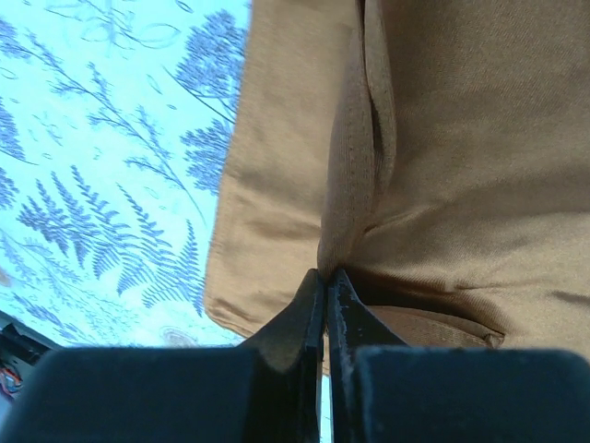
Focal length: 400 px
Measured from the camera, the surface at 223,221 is 0.201 metres away.
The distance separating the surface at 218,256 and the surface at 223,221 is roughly 0.023 metres.
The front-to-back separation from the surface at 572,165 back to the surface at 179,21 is 0.034 metres.
